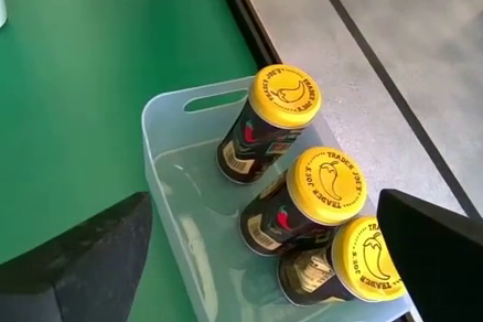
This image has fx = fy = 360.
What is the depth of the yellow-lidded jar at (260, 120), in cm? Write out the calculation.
Actual span ~ 4.4 cm
Edge pixels: (242, 111), (294, 139)
Span in the image = sqrt((294 - 242)**2 + (139 - 111)**2) = 59 px
Depth = focal length * actual span / span in the image = 360 * 4.4 / 59 = 26.8 cm
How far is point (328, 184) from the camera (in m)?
0.219
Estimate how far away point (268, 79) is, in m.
0.254
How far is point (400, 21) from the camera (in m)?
2.027
